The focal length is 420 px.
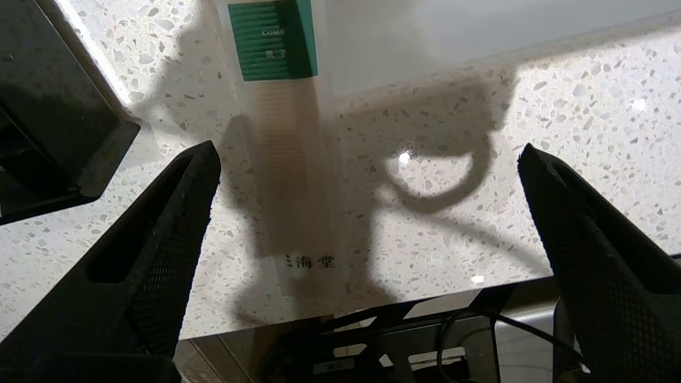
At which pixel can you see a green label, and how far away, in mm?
(273,43), 151 mm

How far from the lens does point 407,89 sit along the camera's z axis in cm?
16.8

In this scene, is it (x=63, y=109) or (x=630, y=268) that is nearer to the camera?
(x=630, y=268)

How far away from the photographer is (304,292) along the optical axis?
23.3 centimetres

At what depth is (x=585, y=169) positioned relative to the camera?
0.623 feet

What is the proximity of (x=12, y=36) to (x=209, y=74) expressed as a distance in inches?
2.38

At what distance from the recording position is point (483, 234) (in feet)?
0.702

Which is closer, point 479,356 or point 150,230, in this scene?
point 150,230

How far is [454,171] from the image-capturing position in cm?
18.9

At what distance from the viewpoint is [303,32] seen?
14.9cm

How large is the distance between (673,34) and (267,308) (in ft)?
0.742

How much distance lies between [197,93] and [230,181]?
0.043 m

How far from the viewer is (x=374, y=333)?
387 mm

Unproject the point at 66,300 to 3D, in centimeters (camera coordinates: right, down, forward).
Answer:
(-4.7, 1.9, 7.3)

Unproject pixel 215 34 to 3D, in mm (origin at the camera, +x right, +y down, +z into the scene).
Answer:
(-45, -57, 151)

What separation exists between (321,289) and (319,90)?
114 mm

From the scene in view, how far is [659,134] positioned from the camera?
0.588 feet

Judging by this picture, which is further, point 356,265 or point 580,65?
point 356,265
